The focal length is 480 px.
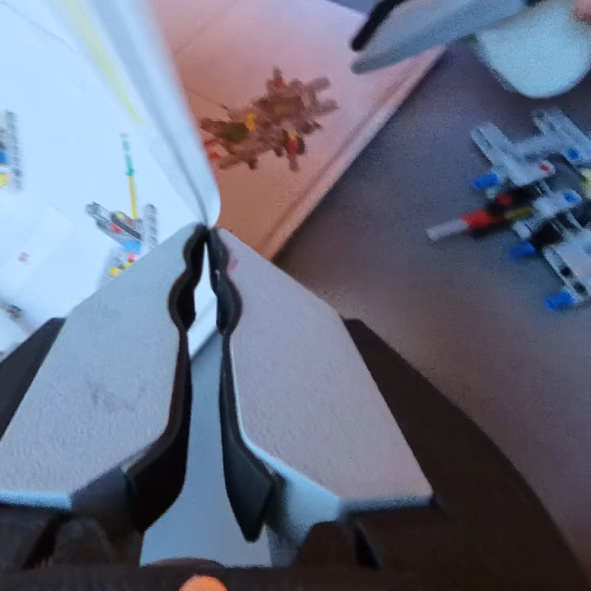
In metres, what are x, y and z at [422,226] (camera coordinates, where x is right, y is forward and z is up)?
(0.054, 0.229, 0.033)

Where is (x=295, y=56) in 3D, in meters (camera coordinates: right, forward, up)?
(-0.003, 0.267, 0.136)

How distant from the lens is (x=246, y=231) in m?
0.215

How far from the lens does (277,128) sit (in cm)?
24.3

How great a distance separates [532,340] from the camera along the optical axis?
211 millimetres

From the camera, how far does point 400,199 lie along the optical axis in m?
0.235

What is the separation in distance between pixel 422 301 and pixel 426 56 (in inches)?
5.76

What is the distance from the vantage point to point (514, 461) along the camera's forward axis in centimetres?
19.1

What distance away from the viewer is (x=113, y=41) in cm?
11.4

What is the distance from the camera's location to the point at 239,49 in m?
0.266

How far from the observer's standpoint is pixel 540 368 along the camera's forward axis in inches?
8.13

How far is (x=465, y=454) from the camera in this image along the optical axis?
0.253 feet

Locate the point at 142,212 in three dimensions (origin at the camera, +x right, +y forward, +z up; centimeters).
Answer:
(-7.0, 20.3, 3.8)
